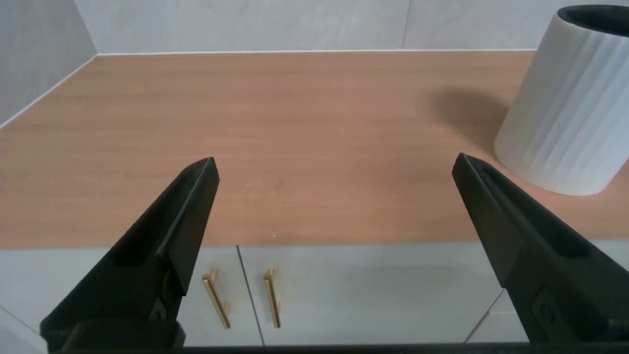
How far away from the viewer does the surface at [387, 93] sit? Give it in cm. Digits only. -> 63.9
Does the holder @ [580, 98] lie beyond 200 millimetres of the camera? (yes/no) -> yes
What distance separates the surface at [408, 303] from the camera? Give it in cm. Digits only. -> 51.0
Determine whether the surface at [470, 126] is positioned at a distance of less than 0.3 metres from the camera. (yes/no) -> no
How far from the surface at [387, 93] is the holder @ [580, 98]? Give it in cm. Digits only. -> 33.0
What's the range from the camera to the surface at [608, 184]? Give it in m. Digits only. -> 0.442
